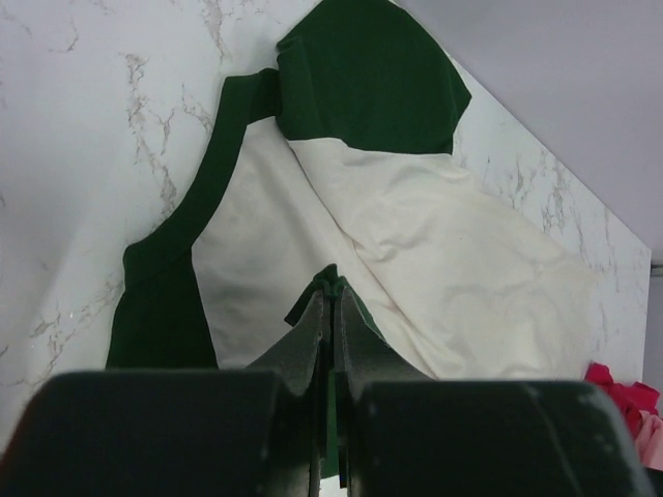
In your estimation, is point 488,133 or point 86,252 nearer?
point 86,252

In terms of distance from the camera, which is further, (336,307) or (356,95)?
(356,95)

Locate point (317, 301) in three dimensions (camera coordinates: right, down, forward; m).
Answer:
(-0.006, 0.016, 0.127)

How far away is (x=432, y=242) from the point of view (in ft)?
1.473

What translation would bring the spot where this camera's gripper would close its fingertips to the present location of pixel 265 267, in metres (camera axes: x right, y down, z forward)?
(-0.057, -0.004, 0.186)

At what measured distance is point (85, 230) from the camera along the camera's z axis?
0.269m

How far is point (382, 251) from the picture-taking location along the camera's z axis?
1.322ft

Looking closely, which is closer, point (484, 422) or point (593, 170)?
point (484, 422)

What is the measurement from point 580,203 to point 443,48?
35.2cm

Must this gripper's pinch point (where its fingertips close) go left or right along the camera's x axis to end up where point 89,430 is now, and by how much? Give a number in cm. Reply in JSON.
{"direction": "left", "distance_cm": 1.8}

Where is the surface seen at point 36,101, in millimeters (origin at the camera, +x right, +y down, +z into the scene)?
(-195, -96, 260)

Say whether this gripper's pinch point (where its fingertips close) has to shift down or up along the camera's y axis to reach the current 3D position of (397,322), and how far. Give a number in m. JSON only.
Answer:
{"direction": "down", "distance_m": 0.055}

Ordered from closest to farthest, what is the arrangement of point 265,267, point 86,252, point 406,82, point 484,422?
1. point 484,422
2. point 86,252
3. point 265,267
4. point 406,82

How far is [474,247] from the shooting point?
49.1 centimetres

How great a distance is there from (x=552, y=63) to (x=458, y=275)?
271 mm

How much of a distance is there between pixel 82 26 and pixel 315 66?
0.185 metres

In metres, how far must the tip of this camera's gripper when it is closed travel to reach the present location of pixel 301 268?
0.205

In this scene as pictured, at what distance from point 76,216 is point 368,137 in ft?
0.863

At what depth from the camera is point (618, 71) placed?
453 mm

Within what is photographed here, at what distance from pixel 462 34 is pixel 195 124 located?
0.336 meters

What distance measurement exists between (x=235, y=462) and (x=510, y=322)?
1.785 feet

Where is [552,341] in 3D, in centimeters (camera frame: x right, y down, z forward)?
(30.5, 12.9, 57.2)

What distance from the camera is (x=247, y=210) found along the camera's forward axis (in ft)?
1.090

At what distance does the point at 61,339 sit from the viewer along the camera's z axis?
25.7 cm

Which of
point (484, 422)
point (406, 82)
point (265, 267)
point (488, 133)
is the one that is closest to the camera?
point (484, 422)

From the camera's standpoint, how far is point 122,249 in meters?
0.281

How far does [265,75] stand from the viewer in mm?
335
